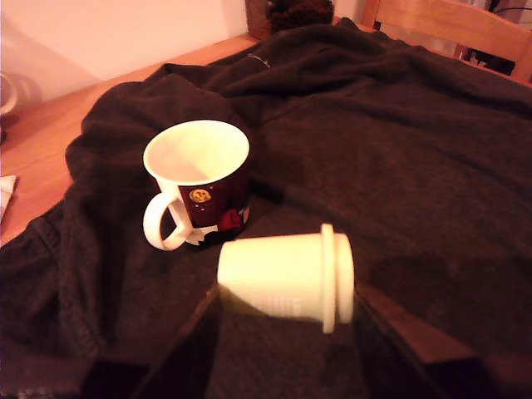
Width-wise, the cup @ (194,160) comes in at 7.0cm.
At full length, the cup @ (194,160) measures close to 10.3cm.
In camera coordinates, the cup @ (194,160) has a depth of 32.1cm.
